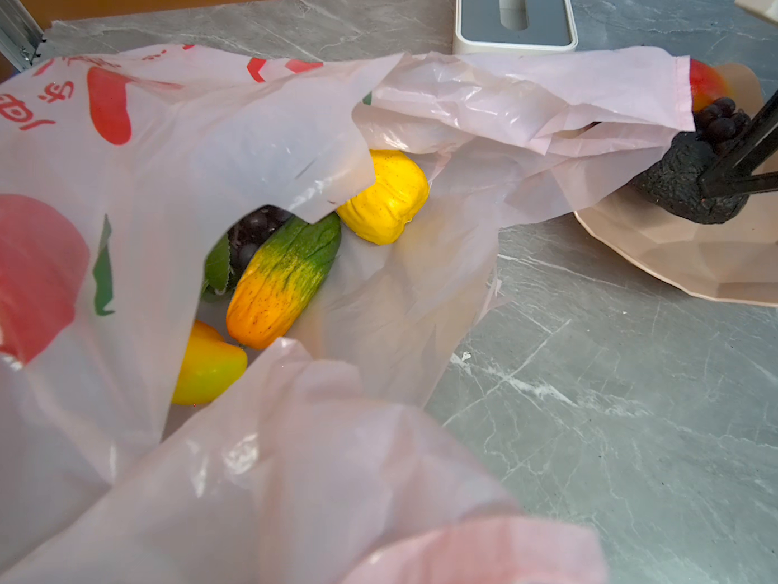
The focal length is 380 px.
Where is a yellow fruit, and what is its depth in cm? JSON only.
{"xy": [386, 197], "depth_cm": 28.4}
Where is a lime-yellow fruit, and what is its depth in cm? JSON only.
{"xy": [206, 366], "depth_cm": 22.2}
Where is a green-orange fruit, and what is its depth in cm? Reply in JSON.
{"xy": [278, 288], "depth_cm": 25.7}
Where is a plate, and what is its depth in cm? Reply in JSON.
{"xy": [744, 258], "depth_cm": 31.8}
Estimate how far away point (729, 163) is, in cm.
24.7
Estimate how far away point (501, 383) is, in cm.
27.9
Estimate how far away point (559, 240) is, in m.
0.337
